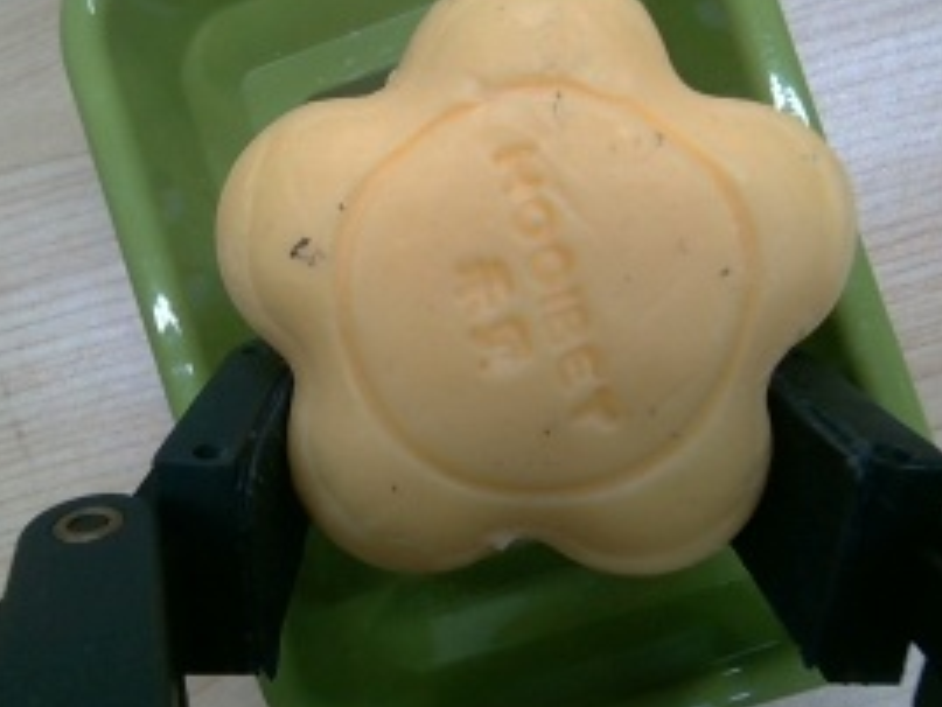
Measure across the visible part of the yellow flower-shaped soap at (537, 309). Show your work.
Real span ≈ 5.8 cm
Edges: (286, 116), (761, 481)
Apparent span = √((761 - 286)² + (481 - 116)²) = 599 px
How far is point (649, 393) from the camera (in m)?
0.068
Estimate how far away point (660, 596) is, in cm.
10.9
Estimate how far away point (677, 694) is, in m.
0.097
